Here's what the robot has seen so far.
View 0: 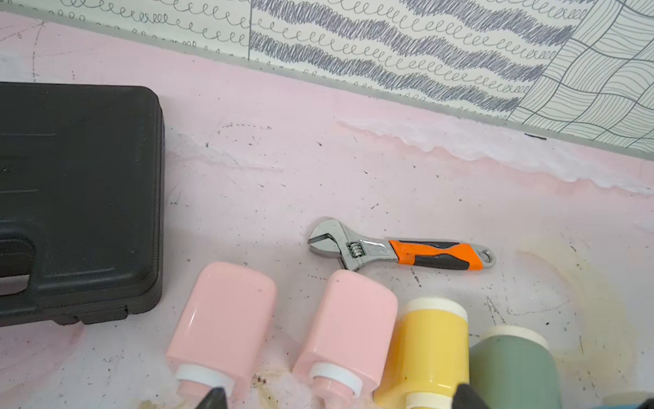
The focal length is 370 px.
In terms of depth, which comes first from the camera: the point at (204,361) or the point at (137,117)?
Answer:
It's the point at (204,361).
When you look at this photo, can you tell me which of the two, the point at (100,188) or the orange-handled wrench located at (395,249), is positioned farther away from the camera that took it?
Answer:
Probably the orange-handled wrench located at (395,249).
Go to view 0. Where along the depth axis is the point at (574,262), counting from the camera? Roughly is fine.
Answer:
Somewhere near 0.42 metres.
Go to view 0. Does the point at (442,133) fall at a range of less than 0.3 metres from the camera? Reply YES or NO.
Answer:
NO
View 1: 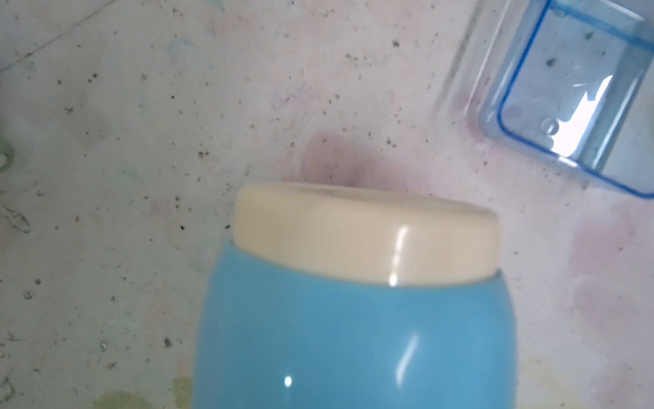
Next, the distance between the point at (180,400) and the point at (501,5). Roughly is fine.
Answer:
The distance is about 0.18 metres.
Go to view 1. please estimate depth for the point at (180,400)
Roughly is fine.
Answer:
Estimated at 0.14 metres.
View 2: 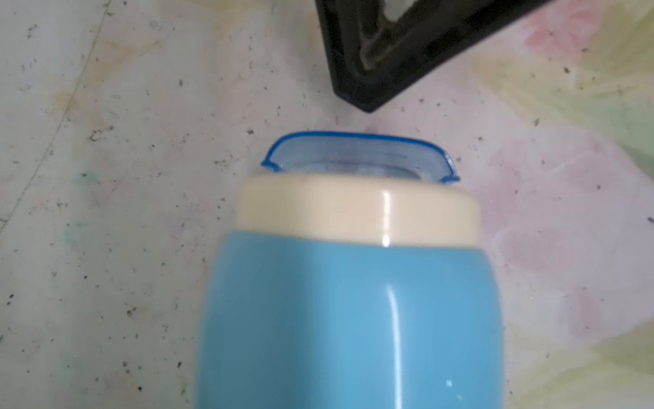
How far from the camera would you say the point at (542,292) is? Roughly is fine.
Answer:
Maybe 0.13 metres.
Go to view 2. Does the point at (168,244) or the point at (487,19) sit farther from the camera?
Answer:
The point at (168,244) is deeper.
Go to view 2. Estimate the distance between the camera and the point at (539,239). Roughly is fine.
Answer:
The depth is 0.13 metres.
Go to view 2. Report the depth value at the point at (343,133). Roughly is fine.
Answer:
The camera is 0.14 metres from the point at (343,133).
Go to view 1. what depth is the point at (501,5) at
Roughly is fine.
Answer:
Roughly 0.12 metres from the viewpoint.
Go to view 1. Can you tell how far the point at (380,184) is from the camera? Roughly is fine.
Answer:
It's about 0.13 metres away.
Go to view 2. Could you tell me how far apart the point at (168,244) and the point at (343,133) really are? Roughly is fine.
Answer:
The distance is about 0.08 metres.
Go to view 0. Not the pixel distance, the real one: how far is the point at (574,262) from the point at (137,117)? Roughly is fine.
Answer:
Just about 0.49 metres.
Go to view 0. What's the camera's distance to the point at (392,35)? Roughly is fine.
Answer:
I'd estimate 0.48 metres.
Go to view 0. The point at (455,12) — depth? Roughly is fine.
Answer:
About 0.46 metres.
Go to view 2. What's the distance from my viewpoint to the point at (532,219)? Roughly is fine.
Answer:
About 0.13 metres from the camera.
